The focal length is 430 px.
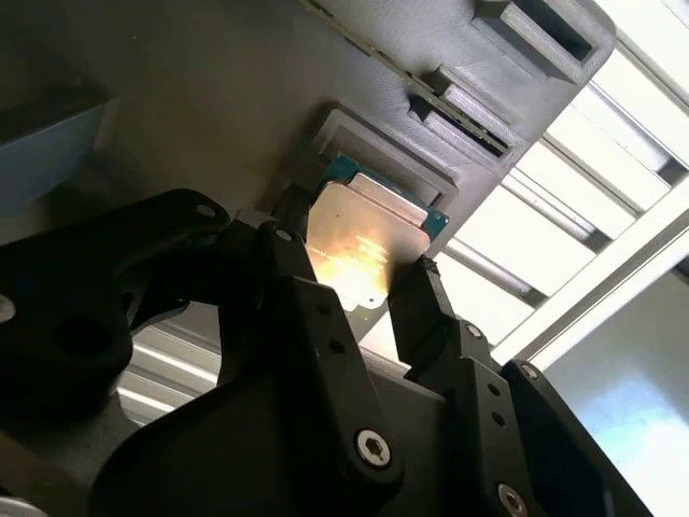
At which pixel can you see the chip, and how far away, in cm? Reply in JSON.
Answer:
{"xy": [362, 242], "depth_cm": 14.4}

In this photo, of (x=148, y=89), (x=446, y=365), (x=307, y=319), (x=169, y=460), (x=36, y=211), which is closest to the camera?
(x=169, y=460)

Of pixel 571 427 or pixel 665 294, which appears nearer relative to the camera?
pixel 571 427

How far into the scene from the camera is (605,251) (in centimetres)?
20.1

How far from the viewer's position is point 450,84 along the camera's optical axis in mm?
133

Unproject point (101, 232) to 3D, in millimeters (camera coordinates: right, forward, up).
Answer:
(-48, 84, 5)

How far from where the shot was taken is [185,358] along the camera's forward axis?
23.4cm

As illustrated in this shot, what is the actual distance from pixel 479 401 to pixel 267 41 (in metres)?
0.132

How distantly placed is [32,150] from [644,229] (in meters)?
0.241

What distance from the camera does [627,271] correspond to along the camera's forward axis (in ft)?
0.680

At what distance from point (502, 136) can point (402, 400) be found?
9.9cm

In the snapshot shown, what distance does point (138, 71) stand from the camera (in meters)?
0.151

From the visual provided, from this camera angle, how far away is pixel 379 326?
0.731 ft

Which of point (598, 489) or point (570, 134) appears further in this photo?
point (570, 134)

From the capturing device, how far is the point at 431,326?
0.427 ft

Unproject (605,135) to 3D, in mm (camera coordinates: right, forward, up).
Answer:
(107, 172, 50)

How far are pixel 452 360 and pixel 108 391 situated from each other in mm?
78

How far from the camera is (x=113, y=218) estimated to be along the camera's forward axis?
89 millimetres
